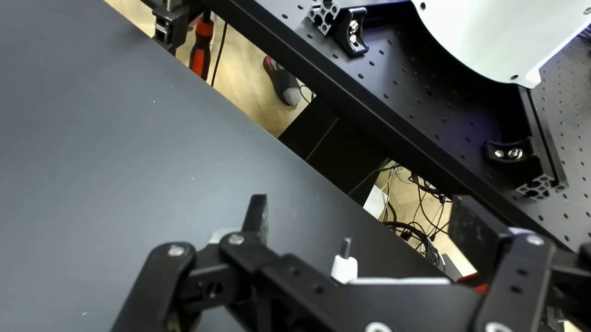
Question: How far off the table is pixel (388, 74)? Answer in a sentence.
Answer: Relative to the table, the height of pixel (388, 74) is 0.066 m.

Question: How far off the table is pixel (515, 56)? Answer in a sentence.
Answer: Measured up from the table, pixel (515, 56) is at 0.121 m.

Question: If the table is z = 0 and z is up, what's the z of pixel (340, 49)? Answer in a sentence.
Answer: Measured up from the table, pixel (340, 49) is at 0.068 m.

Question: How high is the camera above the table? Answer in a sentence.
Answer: The camera is 0.242 m above the table.

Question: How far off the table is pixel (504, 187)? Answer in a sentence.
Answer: Relative to the table, the height of pixel (504, 187) is 0.064 m.

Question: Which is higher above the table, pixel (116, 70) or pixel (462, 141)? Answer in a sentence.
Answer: Of pixel (116, 70) and pixel (462, 141), pixel (462, 141) is higher.

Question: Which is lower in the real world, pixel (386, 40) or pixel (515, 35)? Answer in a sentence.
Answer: Of pixel (386, 40) and pixel (515, 35), pixel (386, 40) is lower.

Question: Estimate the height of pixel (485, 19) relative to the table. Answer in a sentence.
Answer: Relative to the table, the height of pixel (485, 19) is 0.133 m.

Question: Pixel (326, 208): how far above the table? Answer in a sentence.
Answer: Measured up from the table, pixel (326, 208) is at 0.000 m.

